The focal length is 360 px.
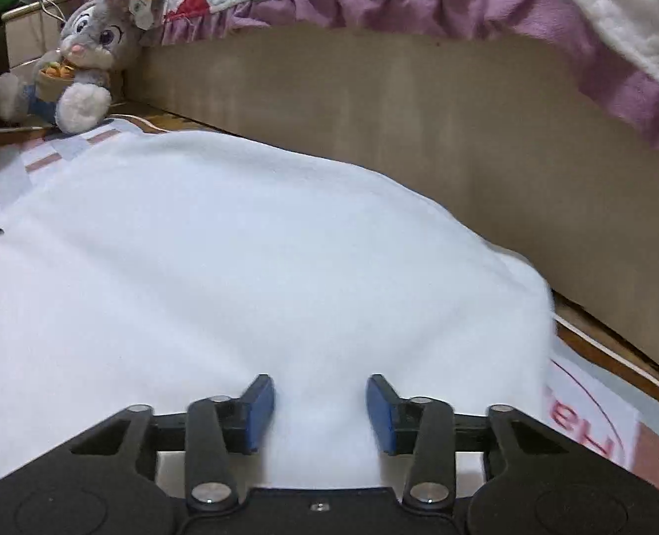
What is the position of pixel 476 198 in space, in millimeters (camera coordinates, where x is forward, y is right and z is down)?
(315, 134, -65)

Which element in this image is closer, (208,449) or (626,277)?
(208,449)

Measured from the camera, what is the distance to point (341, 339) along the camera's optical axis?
15.1 centimetres

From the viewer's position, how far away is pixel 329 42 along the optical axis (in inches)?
13.37

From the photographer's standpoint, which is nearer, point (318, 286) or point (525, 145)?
point (318, 286)

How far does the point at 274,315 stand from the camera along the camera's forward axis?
0.16 m

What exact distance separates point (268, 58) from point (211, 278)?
0.35 m

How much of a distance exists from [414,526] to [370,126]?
1.206 ft

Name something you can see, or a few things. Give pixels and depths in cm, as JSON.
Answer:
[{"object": "purple frill", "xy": [473, 13], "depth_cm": 21.7}, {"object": "beige board", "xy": [374, 123], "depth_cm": 35.6}]

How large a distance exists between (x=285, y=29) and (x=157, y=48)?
36.3 centimetres

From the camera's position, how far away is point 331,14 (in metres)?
0.30

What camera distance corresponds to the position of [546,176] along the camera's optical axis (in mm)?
261

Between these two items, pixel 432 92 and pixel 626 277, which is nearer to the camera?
pixel 626 277

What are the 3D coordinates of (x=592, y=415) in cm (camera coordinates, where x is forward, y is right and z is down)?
(17.8, 17.1, 9.1)

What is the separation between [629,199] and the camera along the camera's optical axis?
0.704 ft

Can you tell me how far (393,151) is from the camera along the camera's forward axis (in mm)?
356

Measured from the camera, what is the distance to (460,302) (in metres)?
0.17

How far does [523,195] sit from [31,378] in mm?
360
